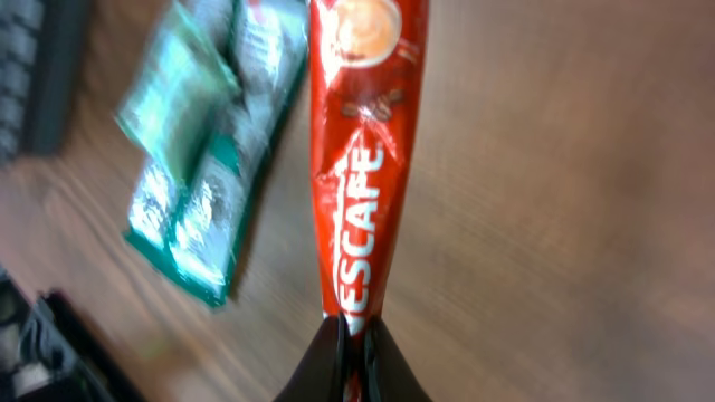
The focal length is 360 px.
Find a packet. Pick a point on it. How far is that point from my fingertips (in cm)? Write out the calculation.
Where the fingertips would meet: pixel (353, 333), depth ~ 9.5 cm
Packet: pixel (184, 84), depth ~ 25.8 cm
Ahead = object depth - fingertip depth = 25.8 - 9.5 = 16.3 cm
Right of the fingertips ~ -12.1 cm
Down from the fingertips ~ -11.8 cm
Straight-line distance = sqrt(ahead**2 + right**2 + down**2) = sqrt(16.3**2 + (-12.1)**2 + (-11.8)**2) = 23.5 cm
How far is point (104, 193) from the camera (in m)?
0.40
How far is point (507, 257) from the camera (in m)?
0.21
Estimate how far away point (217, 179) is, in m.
0.30
